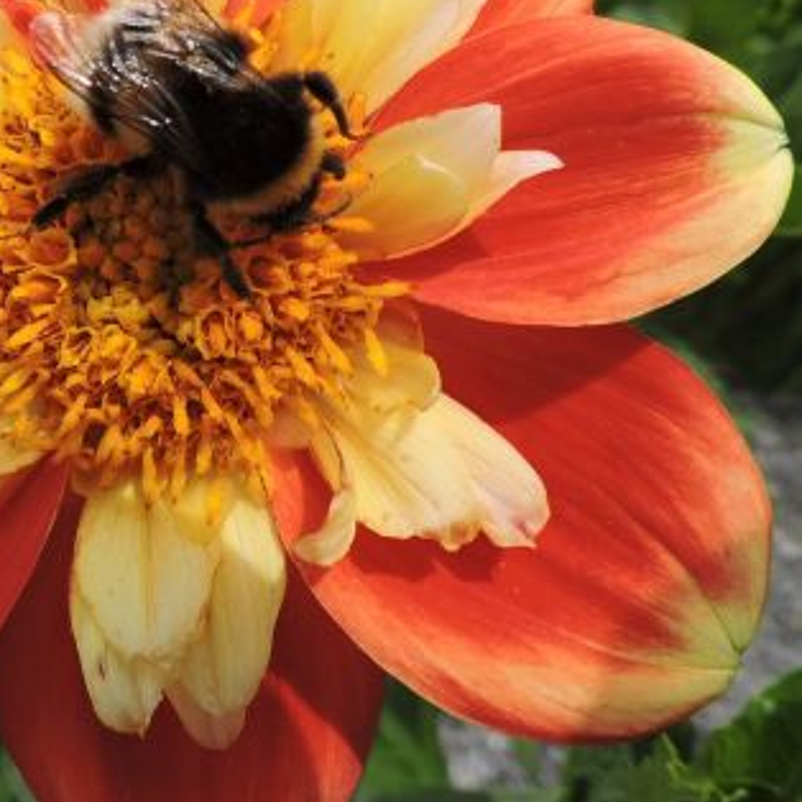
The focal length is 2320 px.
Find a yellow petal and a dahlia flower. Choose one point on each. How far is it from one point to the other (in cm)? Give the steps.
Yellow petal: pixel (233, 627), depth: about 12.7 cm
Dahlia flower: pixel (177, 394), depth: about 13.5 cm
Gap across the image: about 1.3 cm
Depth gap = 13.5 - 12.7 = 0.8 cm
Total distance = sqrt(gap across the image^2 + depth gap^2) = sqrt(1.3^2 + 0.8^2) = 1.5 cm
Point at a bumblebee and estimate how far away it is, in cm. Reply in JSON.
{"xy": [190, 108], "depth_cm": 14.2}
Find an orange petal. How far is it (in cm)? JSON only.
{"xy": [598, 552], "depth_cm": 13.0}
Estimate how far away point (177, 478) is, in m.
0.13
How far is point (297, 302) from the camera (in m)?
0.14
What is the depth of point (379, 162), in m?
0.14
